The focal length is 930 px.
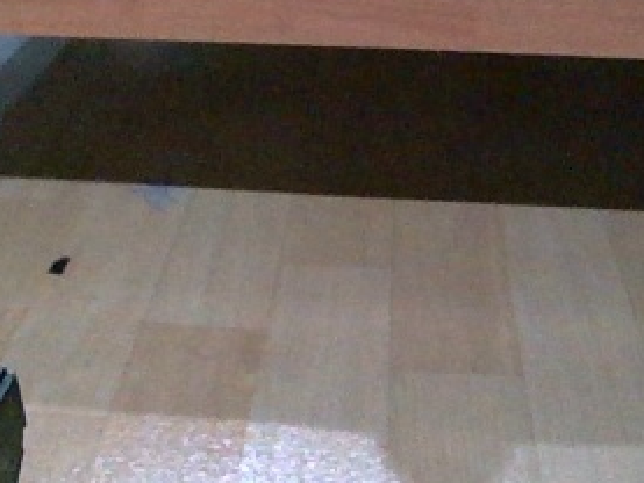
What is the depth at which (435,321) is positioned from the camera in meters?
0.975

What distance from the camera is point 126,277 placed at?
3.402 feet

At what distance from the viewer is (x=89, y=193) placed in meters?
1.177

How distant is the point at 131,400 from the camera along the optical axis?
87.9 centimetres

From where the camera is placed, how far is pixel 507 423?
85.3cm

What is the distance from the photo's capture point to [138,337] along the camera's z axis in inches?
37.50

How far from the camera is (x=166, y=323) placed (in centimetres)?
97.3

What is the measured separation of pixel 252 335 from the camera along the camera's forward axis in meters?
0.955

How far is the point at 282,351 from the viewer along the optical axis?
3.069 ft
